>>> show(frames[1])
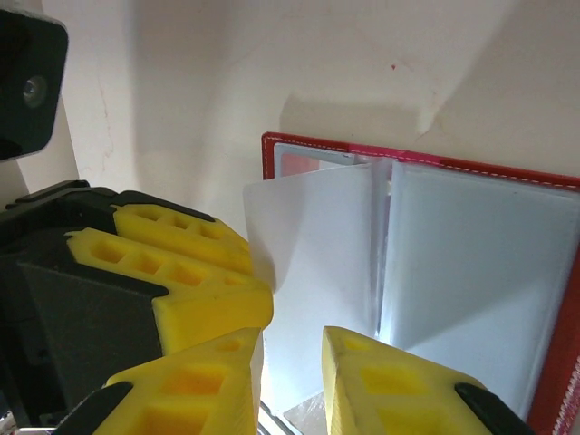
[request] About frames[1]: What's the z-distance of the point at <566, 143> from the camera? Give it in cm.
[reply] 10.4
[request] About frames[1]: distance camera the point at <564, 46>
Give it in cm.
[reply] 9.9
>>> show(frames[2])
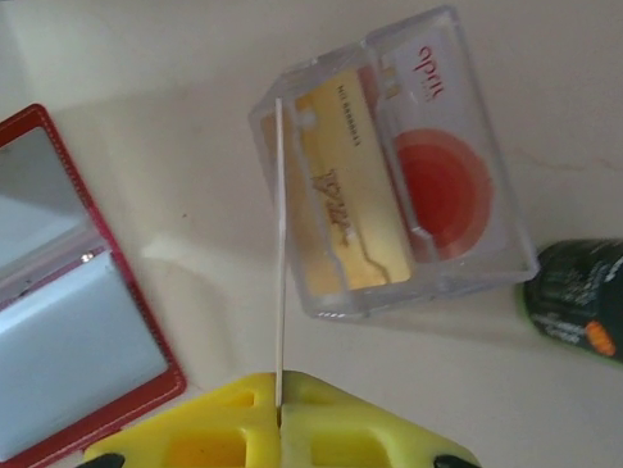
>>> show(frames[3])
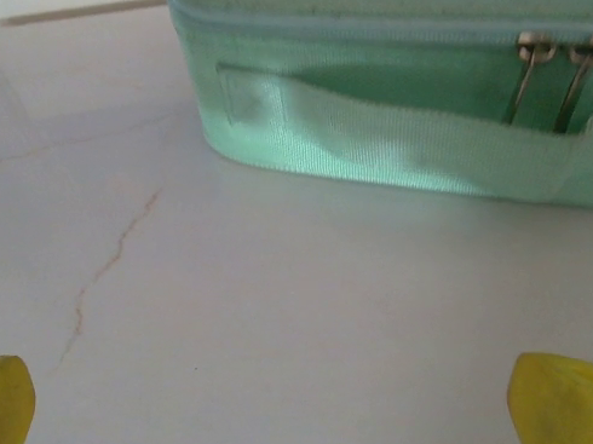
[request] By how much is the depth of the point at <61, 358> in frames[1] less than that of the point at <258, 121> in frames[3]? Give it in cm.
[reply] 11.1
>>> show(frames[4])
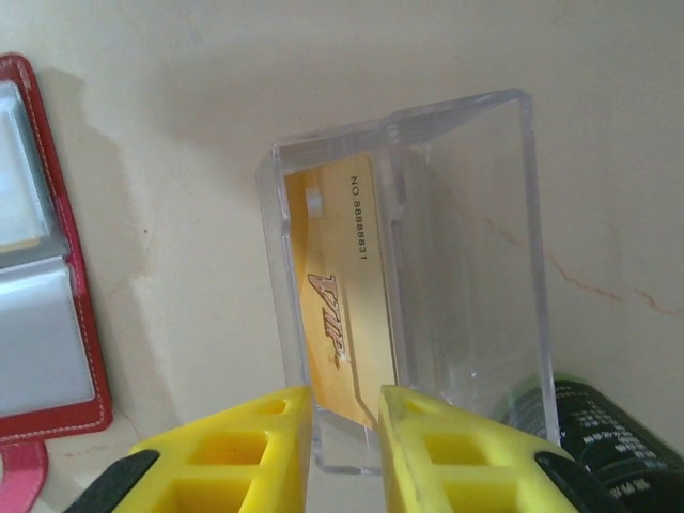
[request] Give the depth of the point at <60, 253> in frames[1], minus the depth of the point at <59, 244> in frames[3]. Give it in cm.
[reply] -12.7
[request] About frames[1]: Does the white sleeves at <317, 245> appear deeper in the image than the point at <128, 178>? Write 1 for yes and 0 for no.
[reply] 0
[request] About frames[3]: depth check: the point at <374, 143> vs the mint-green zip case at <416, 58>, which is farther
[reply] point at <374, 143>
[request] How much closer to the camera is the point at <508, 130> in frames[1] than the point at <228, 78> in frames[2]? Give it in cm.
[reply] 12.7
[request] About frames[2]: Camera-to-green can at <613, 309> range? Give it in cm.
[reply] 17.0
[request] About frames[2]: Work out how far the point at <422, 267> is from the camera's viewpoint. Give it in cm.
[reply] 19.5
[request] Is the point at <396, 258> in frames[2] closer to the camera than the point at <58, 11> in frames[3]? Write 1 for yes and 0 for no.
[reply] 1
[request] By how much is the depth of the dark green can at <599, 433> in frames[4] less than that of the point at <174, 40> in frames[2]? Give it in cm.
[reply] 12.0
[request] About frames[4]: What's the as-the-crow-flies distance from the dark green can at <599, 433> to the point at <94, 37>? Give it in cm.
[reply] 22.7
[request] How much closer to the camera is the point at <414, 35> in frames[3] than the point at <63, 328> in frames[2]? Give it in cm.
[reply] 6.0
